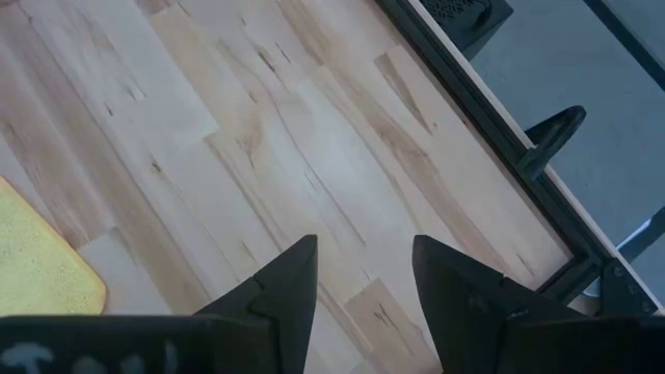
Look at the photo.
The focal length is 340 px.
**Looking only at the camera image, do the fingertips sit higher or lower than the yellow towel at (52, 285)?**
Higher

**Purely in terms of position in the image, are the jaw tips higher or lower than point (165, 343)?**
Higher

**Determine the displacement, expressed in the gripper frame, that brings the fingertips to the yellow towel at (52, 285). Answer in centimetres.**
left: 26.6, then down: 13.2, then forward: 15.6

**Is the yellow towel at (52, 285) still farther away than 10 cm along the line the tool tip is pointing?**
Yes

